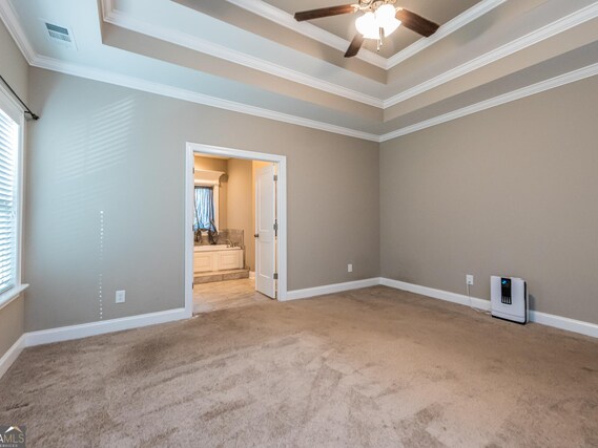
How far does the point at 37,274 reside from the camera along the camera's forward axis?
2648 mm

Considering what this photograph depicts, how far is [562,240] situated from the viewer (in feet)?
10.3

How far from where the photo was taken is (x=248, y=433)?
5.07 ft

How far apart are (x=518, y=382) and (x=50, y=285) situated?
159 inches

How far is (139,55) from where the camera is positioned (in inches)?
104

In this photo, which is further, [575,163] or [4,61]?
[575,163]

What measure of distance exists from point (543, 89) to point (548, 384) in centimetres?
307

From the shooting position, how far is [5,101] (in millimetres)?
2144

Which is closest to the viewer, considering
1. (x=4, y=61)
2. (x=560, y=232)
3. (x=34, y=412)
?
(x=34, y=412)

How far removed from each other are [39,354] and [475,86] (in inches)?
202

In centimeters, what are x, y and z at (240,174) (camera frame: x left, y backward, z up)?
(135, -651, 114)

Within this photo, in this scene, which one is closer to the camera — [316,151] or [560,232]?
[560,232]

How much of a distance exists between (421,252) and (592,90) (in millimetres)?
2626

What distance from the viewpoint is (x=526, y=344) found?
2685mm

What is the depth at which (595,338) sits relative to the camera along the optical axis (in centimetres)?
283

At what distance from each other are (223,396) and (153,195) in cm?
231

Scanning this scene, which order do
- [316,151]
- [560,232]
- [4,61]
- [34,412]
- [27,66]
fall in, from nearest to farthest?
[34,412] → [4,61] → [27,66] → [560,232] → [316,151]

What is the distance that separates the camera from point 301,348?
260 cm

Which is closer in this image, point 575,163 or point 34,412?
point 34,412

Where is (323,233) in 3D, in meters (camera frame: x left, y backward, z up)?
(-0.39, -4.58, -0.15)

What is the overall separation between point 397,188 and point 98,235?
4.35m

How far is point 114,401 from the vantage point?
1820 mm

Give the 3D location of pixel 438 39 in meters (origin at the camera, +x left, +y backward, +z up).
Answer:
(-1.59, -3.25, 2.11)
